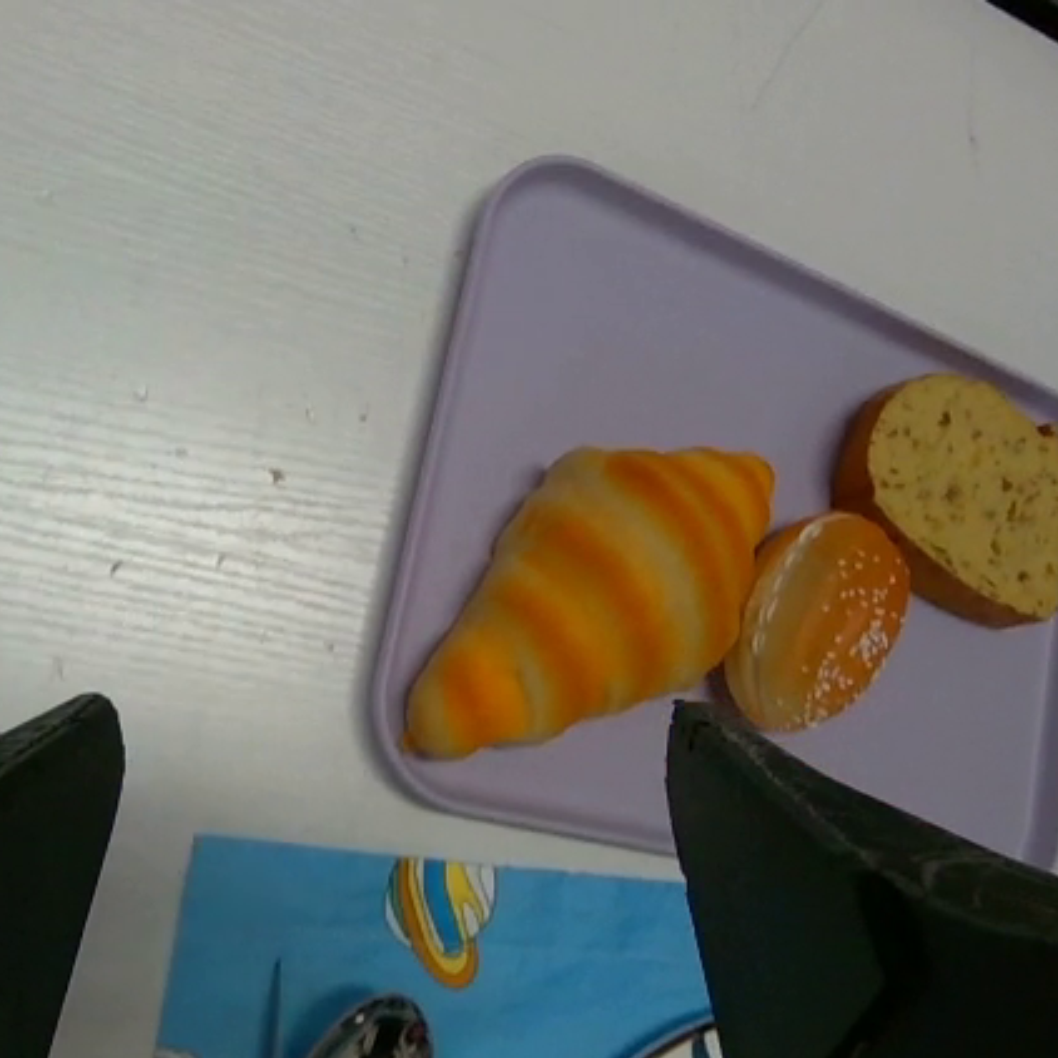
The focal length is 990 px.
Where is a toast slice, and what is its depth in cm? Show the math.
Position in the image: (948, 465)
Endpoints: (917, 591), (1012, 401)
Size in the image = sqrt((1012 - 917)^2 + (591 - 401)^2) = 212 px
Real size: about 8.4 cm
Depth = focal length * real size / size in the image = 990 * 8.4 / 212 = 39.2 cm
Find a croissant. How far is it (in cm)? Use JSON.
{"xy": [607, 602], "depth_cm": 28.8}
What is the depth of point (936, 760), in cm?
39.2
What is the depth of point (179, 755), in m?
0.284
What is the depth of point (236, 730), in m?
0.291
